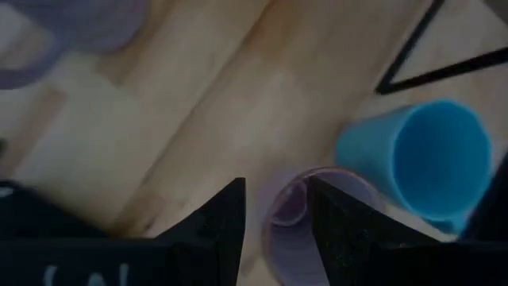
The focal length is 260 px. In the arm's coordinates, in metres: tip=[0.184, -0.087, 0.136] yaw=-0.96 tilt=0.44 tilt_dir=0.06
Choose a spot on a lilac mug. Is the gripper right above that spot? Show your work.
Lilac mug: at (92, 26)
Where the gripper would land: (230, 168)
Gap right in the picture ≈ -0.104 m
Gap up in the picture ≈ 0.103 m
Picture right, in the arm's axes = (cos(yaw), sin(yaw)) = (cos(-0.96), sin(-0.96)) = (0.574, -0.819)
Picture up, in the arm's axes = (-sin(yaw), cos(yaw)) = (0.819, 0.574)
Move = gap right × picture right + gap up × picture up = -0.104 × (0.574, -0.819) + 0.103 × (0.819, 0.574) = (0.025, 0.144) m
New position = tip + move = (0.184, -0.087) + (0.025, 0.144) = (0.209, 0.057) m
Distance to move = √(0.025² + 0.144²) = 0.146 m
Lined up (within 0.02 m)? 0.146 ≥ 0.02, so no
